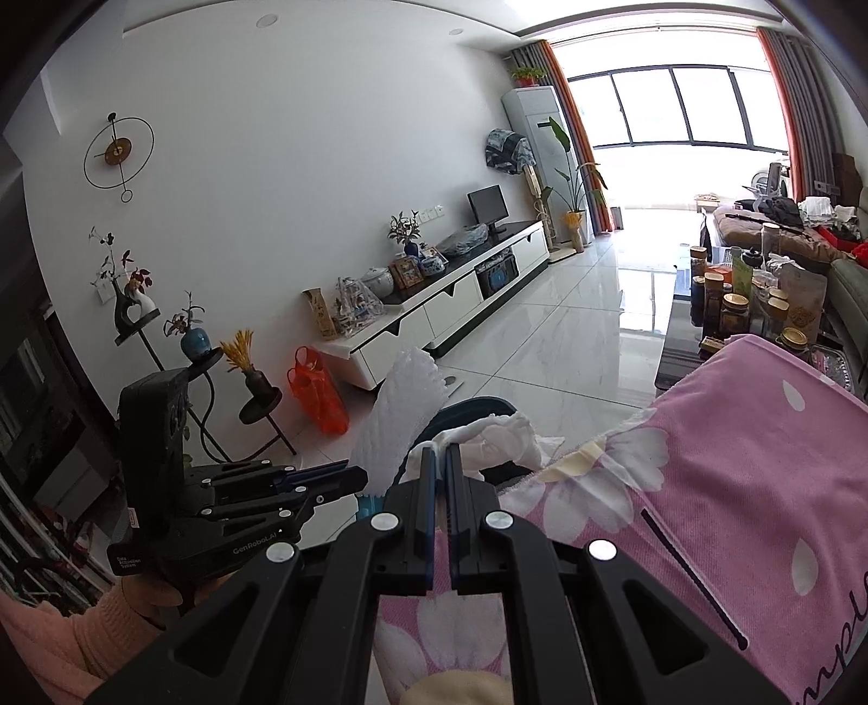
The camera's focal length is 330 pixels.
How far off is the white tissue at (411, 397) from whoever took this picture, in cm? Depth: 23.8 cm.
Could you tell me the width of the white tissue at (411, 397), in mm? Probably around 38 mm.
